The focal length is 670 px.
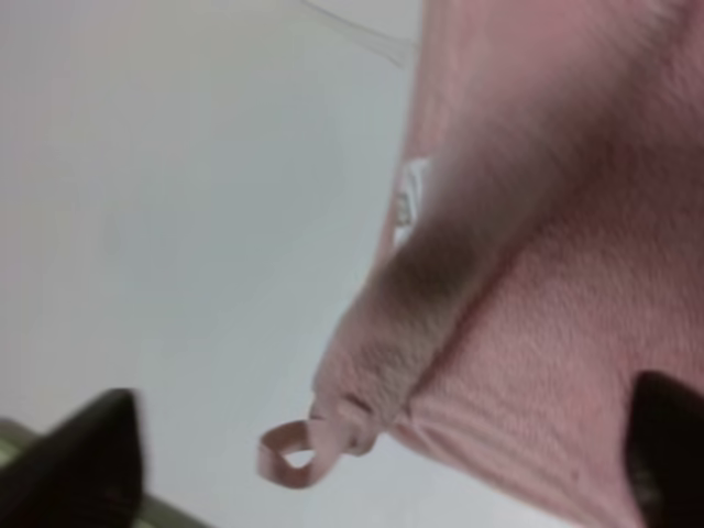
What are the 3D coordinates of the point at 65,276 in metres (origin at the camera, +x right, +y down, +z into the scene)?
(-0.125, 0.007, 0.297)

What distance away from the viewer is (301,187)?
229mm

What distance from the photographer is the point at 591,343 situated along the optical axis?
17.9 cm

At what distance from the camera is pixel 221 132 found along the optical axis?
245 mm

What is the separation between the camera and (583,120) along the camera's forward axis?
17.6cm

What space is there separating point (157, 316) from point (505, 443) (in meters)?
0.14

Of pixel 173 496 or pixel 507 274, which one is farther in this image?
pixel 173 496

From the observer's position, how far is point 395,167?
211 millimetres

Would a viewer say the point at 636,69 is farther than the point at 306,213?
No

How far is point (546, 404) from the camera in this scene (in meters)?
0.19

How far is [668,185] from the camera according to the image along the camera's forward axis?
0.17 m

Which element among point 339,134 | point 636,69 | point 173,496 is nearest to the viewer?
point 636,69

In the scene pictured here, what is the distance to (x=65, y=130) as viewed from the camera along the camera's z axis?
0.29m

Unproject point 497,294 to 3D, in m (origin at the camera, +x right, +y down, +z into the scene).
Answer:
(0.042, 0.010, 0.190)

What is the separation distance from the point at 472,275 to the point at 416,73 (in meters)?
0.07

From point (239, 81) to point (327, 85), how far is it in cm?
3.7

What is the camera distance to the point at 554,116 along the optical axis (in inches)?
7.05

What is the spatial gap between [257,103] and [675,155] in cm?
13.5

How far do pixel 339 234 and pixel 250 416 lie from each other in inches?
3.09

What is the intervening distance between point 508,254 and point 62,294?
0.20 metres

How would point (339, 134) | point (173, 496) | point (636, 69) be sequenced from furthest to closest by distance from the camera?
point (173, 496) → point (339, 134) → point (636, 69)

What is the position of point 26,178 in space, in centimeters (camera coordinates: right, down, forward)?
(-14.6, -3.7, 30.5)

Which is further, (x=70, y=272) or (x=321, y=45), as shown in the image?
(x=70, y=272)
